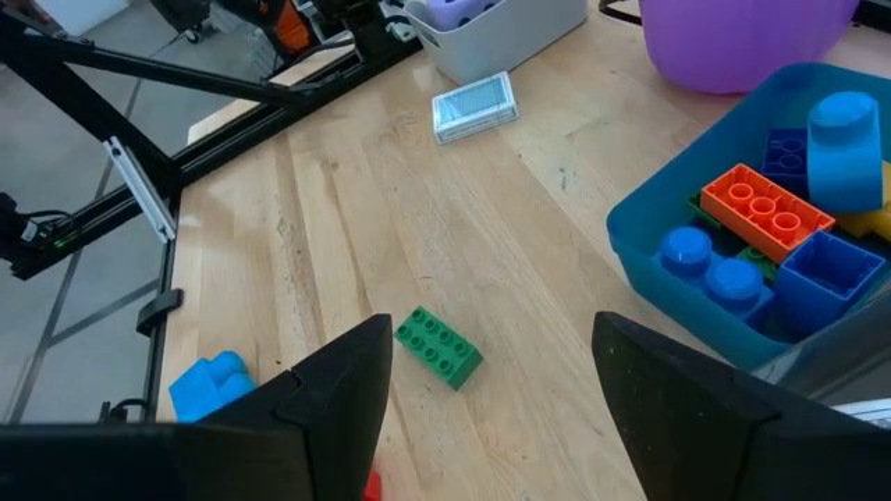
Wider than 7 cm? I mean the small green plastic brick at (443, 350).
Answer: No.
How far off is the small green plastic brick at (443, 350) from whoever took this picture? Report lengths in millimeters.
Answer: It's roughly 323 mm from the lens.
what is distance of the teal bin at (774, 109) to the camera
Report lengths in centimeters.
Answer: Roughly 31 cm from the viewpoint.
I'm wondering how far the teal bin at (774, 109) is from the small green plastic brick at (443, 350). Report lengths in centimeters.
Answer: 29 cm
